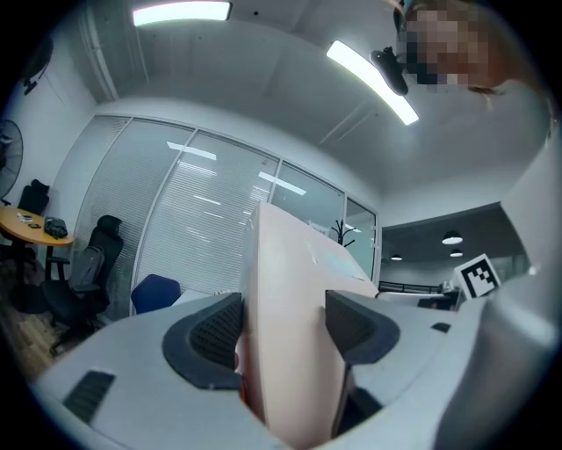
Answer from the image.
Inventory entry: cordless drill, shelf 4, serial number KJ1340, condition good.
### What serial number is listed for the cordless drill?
The serial number listed for the cordless drill is KJ1340.

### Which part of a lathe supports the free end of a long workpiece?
The tailstock

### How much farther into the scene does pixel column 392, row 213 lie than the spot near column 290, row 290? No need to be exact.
Approx. 1.8 m

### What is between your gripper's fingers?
A pale, box-like object

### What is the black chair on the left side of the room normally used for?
It is normally used for sitting at a desk or table.

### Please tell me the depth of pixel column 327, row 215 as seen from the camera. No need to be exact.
Approx. 1.6 m

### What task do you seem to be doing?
Gripping or handling a pale, box-like object

